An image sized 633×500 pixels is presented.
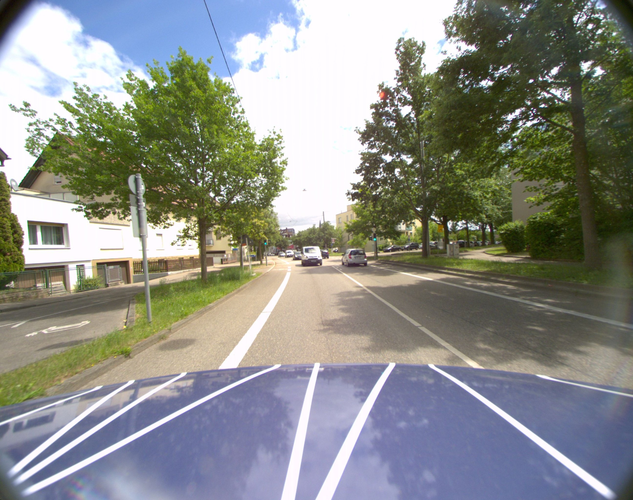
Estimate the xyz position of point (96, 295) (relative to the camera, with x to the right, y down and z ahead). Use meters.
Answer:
(-12.09, 2.36, 12.13)

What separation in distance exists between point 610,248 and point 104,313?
68.5ft

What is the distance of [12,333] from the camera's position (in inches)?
233

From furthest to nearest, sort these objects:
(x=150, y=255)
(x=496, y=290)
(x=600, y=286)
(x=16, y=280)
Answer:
(x=150, y=255)
(x=16, y=280)
(x=496, y=290)
(x=600, y=286)

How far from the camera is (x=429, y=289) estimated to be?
8684mm

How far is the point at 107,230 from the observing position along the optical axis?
17.1 m

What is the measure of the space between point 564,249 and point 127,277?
31219 millimetres

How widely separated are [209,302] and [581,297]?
10599mm

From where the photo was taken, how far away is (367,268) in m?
18.7

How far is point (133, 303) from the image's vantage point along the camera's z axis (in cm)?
831

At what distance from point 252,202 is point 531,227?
58.5 ft

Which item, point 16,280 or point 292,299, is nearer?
point 292,299

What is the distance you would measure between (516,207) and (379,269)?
79.4 ft

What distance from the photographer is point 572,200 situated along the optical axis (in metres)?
11.1

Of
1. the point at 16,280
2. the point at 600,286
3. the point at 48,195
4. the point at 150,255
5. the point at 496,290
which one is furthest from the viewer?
the point at 150,255

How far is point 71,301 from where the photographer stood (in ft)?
35.5

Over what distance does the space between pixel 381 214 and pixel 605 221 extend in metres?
13.4

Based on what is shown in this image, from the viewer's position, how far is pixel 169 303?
288 inches

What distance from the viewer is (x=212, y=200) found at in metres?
13.9

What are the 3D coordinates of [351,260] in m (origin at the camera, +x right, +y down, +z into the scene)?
(2.73, 0.64, 17.84)

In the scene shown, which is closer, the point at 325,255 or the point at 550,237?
the point at 550,237

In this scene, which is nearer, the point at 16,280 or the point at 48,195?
the point at 16,280

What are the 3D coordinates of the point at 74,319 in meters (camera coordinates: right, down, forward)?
(-7.50, 2.08, 6.86)
